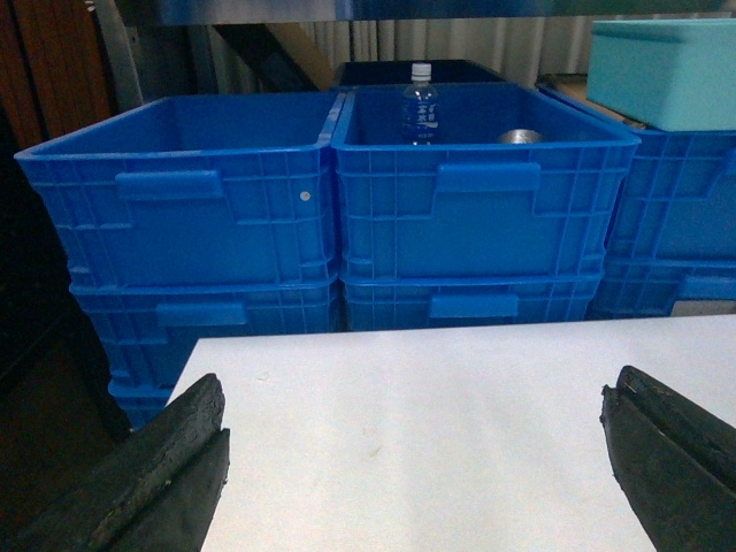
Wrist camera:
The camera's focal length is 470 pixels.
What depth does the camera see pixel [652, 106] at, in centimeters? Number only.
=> 50.2
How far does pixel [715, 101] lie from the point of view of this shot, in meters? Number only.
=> 0.472
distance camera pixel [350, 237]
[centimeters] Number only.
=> 51.6
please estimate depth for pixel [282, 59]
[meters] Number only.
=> 1.200
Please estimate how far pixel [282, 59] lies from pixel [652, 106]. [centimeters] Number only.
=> 96.9
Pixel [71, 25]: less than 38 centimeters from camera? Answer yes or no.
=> no
